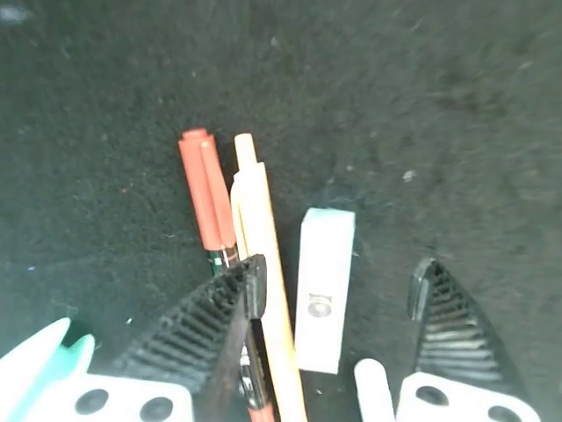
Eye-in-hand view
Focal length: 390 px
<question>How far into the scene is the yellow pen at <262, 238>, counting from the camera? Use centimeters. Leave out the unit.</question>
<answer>14</answer>
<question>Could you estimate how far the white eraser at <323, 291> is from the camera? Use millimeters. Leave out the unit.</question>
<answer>149</answer>
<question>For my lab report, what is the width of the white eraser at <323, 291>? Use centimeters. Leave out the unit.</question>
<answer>2</answer>
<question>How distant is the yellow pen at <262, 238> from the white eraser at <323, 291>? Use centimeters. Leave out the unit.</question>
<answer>3</answer>
